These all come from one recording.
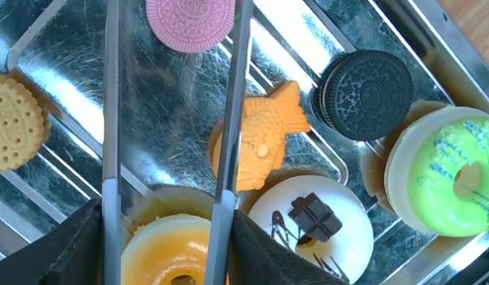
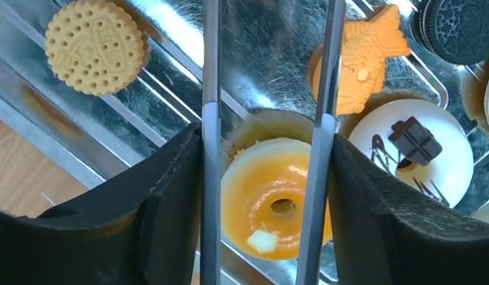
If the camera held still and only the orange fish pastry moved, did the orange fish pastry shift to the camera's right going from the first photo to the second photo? Yes.
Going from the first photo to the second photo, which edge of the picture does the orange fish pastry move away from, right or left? Left.
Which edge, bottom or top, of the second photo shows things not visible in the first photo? Bottom.
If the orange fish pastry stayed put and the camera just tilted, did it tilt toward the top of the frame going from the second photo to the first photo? Yes.
